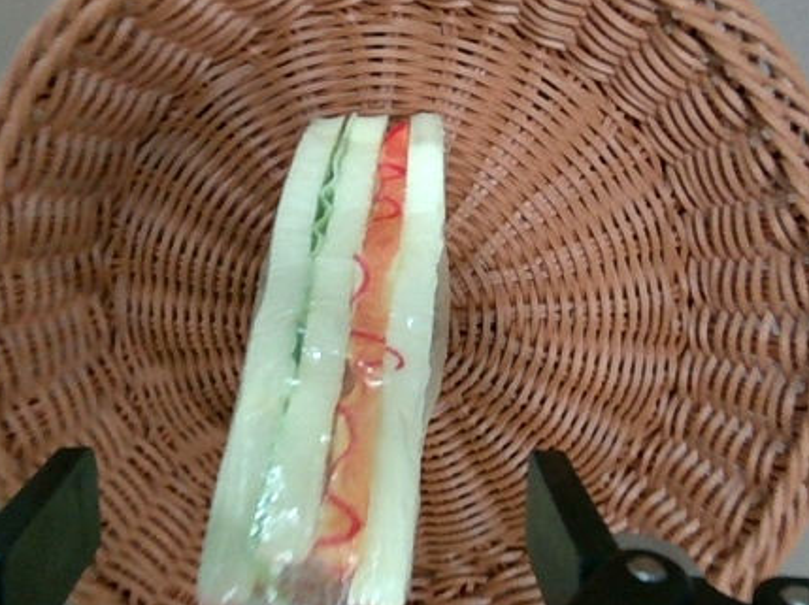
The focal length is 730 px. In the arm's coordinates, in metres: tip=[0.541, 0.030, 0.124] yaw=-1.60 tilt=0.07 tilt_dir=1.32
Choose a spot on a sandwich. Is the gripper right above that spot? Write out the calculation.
Sandwich: pixel (340, 387)
Where the gripper would land: (329, 425)
Error right in the image ≈ 0.002 m
Error up in the image ≈ 0.006 m
Image right, in the arm's axes = (cos(yaw), sin(yaw)) = (cos(-1.60), sin(-1.60)) = (-0.029, -1.000)
Image up, in the arm's axes = (-sin(yaw), cos(yaw)) = (1.000, -0.029)
Move = error right × image right + error up × image up = 0.002 × (-0.029, -1.000) + 0.006 × (1.000, -0.029) = (0.006, -0.002) m
Goal = tip + move = (0.541, 0.030) + (0.006, -0.002) = (0.547, 0.028) m
Distance to move = √(0.006² + (-0.002)²) = 0.006 m
Lined up (within 0.02 m)? 0.006 < 0.02, so yes
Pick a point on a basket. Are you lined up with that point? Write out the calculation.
Basket: pixel (670, 140)
Where the gripper would land: (329, 425)
Error right in the image ≈ 0.109 m
Error up in the image ≈ 0.066 m
Image right, in the arm's axes = (cos(yaw), sin(yaw)) = (cos(-1.60), sin(-1.60)) = (-0.029, -1.000)
Image up, in the arm's axes = (-sin(yaw), cos(yaw)) = (1.000, -0.029)
Move = error right × image right + error up × image up = 0.109 × (-0.029, -1.000) + 0.066 × (1.000, -0.029) = (0.063, -0.111) m
Goal = tip + move = (0.541, 0.030) + (0.063, -0.111) = (0.604, -0.081) m
Distance to move = √(0.063² + (-0.111)²) = 0.128 m
Lined up (within 0.02 m)? 0.128 ≥ 0.02, so no
